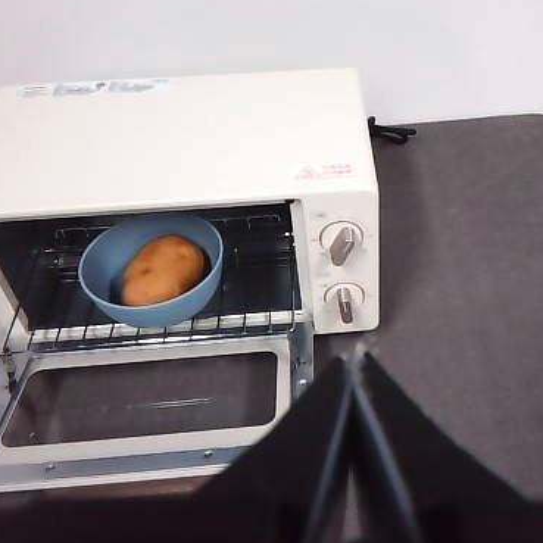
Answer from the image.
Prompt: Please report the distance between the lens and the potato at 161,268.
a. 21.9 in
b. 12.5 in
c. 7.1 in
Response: a

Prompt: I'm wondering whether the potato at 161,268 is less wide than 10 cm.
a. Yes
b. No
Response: a

